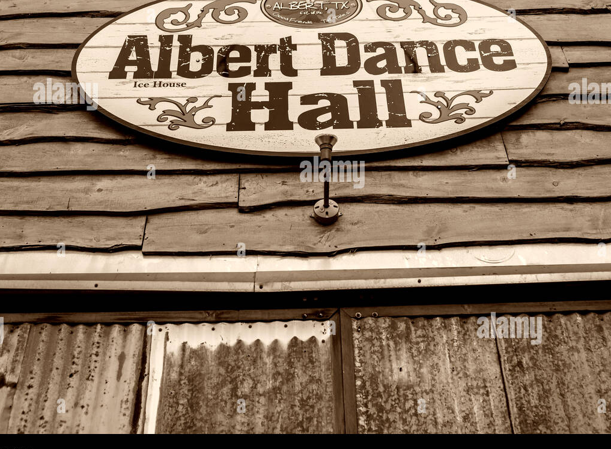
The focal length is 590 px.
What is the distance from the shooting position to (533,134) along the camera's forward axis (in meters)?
3.04

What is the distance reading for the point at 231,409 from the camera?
2.33 m

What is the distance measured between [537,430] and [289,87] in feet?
6.72

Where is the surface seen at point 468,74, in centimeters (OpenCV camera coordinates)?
(91, -83, 320)

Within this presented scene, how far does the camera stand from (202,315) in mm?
2547

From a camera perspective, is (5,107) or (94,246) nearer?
(94,246)

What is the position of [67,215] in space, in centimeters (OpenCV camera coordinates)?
(-112, -5, 284)

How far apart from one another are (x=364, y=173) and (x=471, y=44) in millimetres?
1126

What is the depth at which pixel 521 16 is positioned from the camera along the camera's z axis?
358 cm

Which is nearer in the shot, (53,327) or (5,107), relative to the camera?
(53,327)

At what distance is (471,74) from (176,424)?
231 cm

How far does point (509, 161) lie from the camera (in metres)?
2.94

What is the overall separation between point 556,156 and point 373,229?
106 cm

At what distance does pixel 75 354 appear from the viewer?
2.46 m

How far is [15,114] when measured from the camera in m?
3.21

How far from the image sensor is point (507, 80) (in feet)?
10.3

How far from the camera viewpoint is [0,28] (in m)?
3.58

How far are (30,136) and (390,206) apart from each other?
6.21 ft

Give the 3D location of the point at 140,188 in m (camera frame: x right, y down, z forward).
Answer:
(-0.81, -0.18, 2.91)

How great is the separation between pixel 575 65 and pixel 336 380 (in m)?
2.31

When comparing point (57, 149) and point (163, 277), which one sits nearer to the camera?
point (163, 277)
